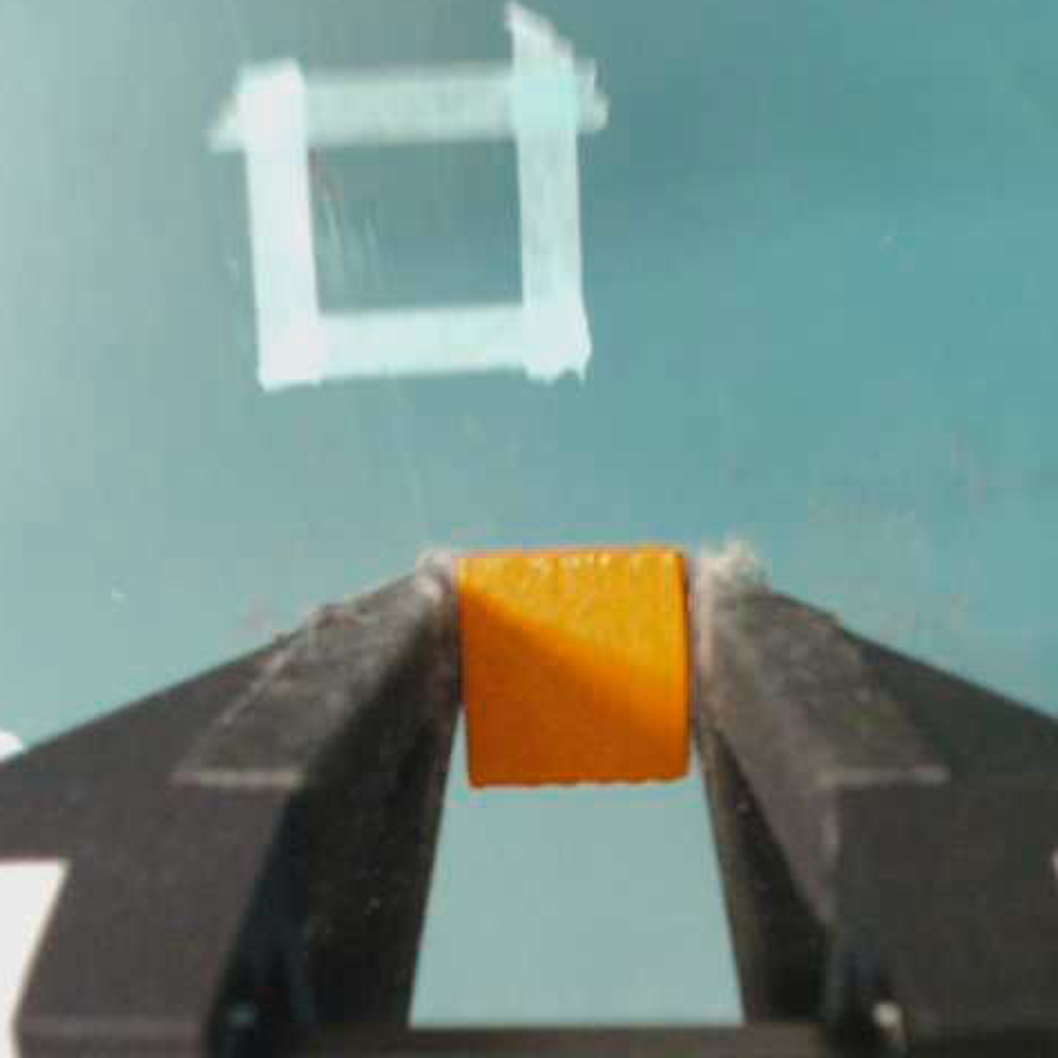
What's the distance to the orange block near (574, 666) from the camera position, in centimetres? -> About 14.1 centimetres
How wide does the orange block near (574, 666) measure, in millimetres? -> About 22 millimetres
